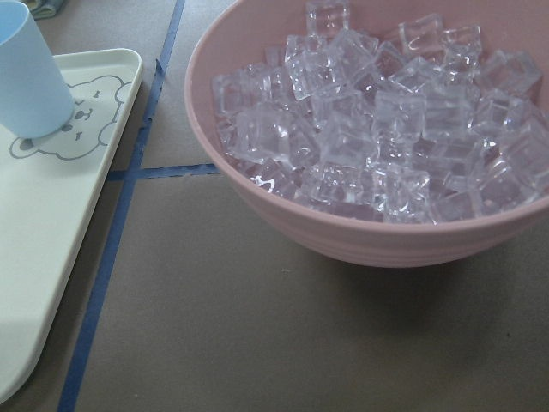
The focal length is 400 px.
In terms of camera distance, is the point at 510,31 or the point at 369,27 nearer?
the point at 510,31

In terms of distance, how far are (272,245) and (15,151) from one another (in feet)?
0.793

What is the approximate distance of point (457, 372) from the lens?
19.2cm

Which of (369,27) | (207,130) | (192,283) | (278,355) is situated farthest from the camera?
(369,27)

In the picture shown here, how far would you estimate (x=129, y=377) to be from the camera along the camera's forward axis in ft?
0.701

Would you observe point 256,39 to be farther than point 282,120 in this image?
Yes

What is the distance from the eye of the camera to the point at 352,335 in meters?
0.210

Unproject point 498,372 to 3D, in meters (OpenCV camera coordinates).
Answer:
(0.107, 0.079, 0.190)

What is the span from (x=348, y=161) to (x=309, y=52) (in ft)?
0.252

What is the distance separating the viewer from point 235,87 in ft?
0.720

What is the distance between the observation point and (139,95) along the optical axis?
1.161ft

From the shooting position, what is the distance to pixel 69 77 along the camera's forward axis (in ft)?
1.256

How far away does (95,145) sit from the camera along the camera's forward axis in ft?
1.056

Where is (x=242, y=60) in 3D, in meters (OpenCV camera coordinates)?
(-0.019, -0.088, 0.237)

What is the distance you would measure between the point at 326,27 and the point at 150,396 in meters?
0.240

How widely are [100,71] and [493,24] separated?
331 millimetres

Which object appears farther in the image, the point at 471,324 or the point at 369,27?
the point at 369,27

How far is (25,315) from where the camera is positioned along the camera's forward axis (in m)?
0.243

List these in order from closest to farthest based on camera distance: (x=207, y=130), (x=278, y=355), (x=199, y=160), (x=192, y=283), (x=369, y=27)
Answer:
1. (x=207, y=130)
2. (x=278, y=355)
3. (x=192, y=283)
4. (x=369, y=27)
5. (x=199, y=160)

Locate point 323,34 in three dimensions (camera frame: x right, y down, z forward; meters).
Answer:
(0.031, -0.112, 0.257)

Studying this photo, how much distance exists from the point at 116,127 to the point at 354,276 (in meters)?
0.216

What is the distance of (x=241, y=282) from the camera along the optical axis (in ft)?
0.774
